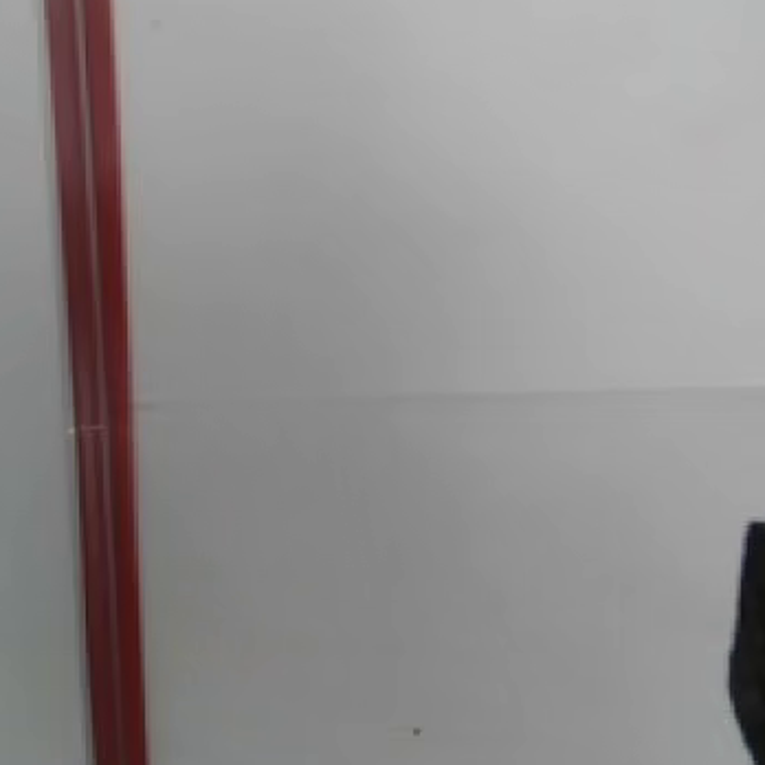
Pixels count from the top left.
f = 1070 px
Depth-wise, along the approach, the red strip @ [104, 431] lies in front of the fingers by 8.7 cm.
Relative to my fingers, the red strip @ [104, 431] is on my left.
